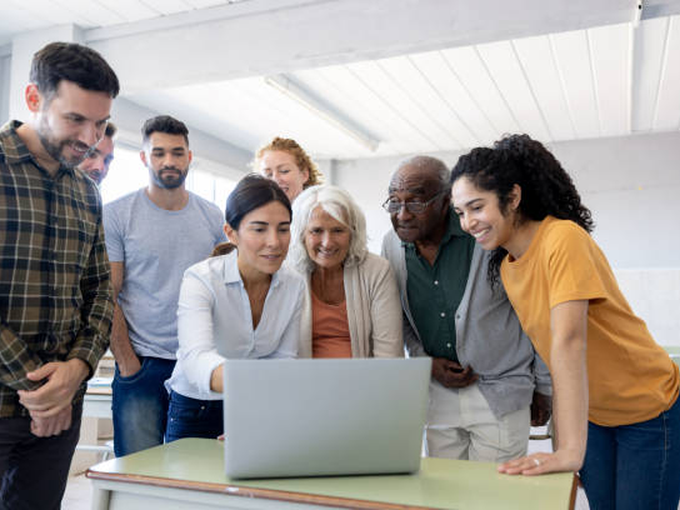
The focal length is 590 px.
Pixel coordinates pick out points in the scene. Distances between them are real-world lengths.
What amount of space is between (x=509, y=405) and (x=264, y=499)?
0.89 meters

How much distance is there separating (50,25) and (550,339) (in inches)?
143

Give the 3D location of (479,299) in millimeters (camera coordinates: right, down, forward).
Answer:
(406, 129, 1712)

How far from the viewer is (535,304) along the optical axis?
4.59 ft

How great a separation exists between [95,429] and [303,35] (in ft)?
8.98

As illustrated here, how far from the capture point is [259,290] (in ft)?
5.51

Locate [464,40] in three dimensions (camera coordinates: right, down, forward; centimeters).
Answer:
(65, -112, 308)

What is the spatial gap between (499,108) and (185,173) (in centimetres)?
389

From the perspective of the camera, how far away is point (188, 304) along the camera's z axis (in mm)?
1525

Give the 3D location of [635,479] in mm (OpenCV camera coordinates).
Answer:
(699, 531, 1384)

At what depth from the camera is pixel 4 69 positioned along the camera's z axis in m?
4.04

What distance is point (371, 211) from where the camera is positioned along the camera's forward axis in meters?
7.52

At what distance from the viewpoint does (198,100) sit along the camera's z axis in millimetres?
5334

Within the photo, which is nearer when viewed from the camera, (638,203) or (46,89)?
(46,89)

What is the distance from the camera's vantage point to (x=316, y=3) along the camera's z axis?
328 centimetres

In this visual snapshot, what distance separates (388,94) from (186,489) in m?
4.38

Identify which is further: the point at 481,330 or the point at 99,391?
the point at 99,391

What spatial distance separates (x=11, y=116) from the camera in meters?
3.75

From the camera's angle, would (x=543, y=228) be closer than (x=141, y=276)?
Yes

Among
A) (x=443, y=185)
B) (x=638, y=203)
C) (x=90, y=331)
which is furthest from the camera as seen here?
(x=638, y=203)

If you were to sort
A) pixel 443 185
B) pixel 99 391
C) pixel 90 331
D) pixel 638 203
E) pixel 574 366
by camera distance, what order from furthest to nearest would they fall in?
pixel 638 203 → pixel 99 391 → pixel 443 185 → pixel 90 331 → pixel 574 366

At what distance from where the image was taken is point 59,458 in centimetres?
142

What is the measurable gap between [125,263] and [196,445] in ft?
2.81
